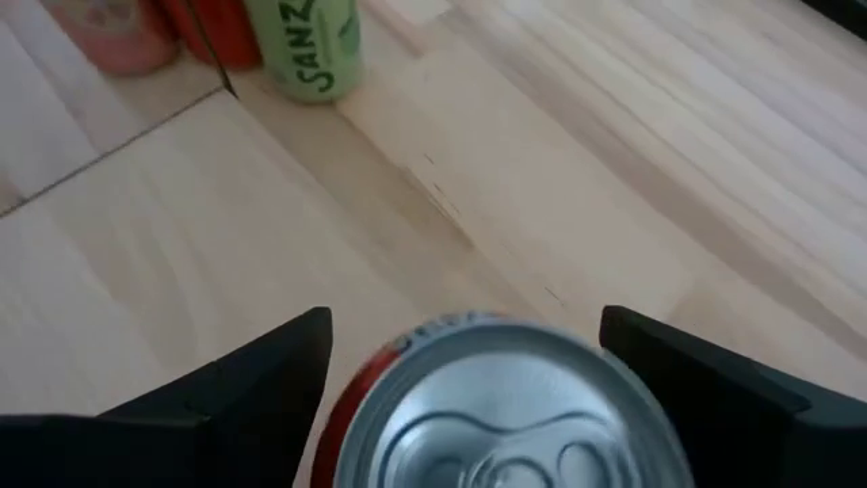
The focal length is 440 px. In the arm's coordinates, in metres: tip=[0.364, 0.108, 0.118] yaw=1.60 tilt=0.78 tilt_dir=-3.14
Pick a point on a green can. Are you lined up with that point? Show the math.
Green can: at (308, 33)
Where the gripper would land if lowered vertically: (442, 386)
Error right in the image ≈ -0.078 m
Error up in the image ≈ 0.180 m
Image right, in the arm's axes = (cos(yaw), sin(yaw)) = (cos(1.60), sin(1.60)) = (-0.029, 1.000)
Image up, in the arm's axes = (-sin(yaw), cos(yaw)) = (-1.000, -0.029)
Move = error right × image right + error up × image up = -0.078 × (-0.029, 1.000) + 0.180 × (-1.000, -0.029) = (-0.178, -0.083) m
Goal = tip + move = (0.364, 0.108) + (-0.178, -0.083) = (0.186, 0.025) m
Length of the move = √((-0.178)² + (-0.083)²) = 0.196 m
Lined up (within 0.02 m)? 0.196 ≥ 0.02, so no
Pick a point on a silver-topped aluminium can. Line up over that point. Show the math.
Silver-topped aluminium can: at (485, 405)
Where the gripper would land if lowered vertically: (442, 386)
Error right in the image ≈ -0.003 m
Error up in the image ≈ -0.022 m
Image right, in the arm's axes = (cos(yaw), sin(yaw)) = (cos(1.60), sin(1.60)) = (-0.029, 1.000)
Image up, in the arm's axes = (-sin(yaw), cos(yaw)) = (-1.000, -0.029)
Move = error right × image right + error up × image up = -0.003 × (-0.029, 1.000) + (-0.022) × (-1.000, -0.029) = (0.022, -0.002) m
Goal = tip + move = (0.364, 0.108) + (0.022, -0.002) = (0.386, 0.106) m
Length of the move = √(0.022² + (-0.002)²) = 0.022 m
Lined up before the move (within 0.02 m)? 0.022 ≥ 0.02, so no
